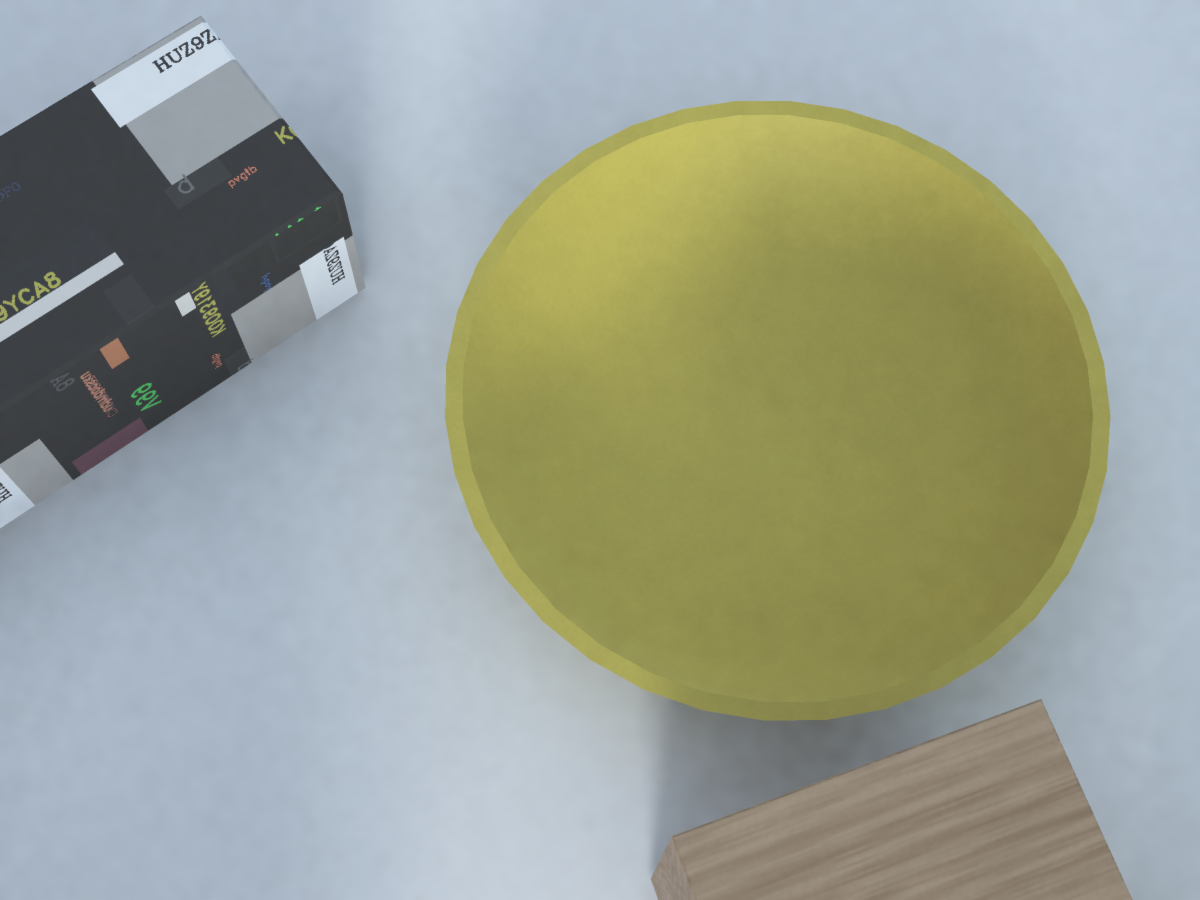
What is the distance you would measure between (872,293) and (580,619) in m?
0.088

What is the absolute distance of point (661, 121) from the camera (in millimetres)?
314

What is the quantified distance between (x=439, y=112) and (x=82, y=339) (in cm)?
9.4

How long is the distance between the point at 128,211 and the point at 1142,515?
0.188 metres

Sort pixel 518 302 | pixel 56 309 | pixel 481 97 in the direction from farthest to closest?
1. pixel 481 97
2. pixel 518 302
3. pixel 56 309

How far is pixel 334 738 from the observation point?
0.300 meters

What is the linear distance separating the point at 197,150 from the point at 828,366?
120 mm

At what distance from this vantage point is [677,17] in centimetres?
35.1

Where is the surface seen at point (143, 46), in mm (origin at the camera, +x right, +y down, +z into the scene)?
(-91, -81, 346)

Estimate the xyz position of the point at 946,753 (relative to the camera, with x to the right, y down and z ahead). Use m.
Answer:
(0.049, 0.043, 0.244)

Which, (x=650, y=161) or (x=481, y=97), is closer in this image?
(x=650, y=161)

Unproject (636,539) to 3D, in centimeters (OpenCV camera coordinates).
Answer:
(0.7, 1.6, 30.8)

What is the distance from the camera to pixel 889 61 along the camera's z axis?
13.72 inches

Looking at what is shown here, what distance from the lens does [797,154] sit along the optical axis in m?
0.320

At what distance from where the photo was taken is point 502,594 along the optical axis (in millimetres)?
309

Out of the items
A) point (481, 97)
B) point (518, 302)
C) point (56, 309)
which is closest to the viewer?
point (56, 309)

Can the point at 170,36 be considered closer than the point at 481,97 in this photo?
Yes

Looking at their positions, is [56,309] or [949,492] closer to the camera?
[56,309]

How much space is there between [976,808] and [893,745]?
0.196 feet

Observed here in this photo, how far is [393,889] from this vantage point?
291 millimetres

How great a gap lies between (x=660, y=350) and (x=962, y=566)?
6.8cm

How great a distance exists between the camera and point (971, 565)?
30.0 centimetres

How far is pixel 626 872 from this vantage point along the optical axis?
29.3cm
